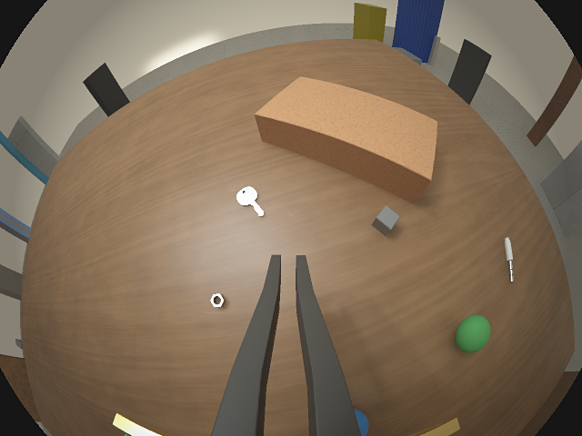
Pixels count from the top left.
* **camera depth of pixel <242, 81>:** 37 centimetres
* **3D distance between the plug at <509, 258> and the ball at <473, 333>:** 14 centimetres
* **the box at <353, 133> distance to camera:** 20 centimetres
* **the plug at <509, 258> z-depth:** 15 centimetres
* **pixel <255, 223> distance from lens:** 22 centimetres
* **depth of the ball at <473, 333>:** 11 centimetres
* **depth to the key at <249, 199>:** 23 centimetres
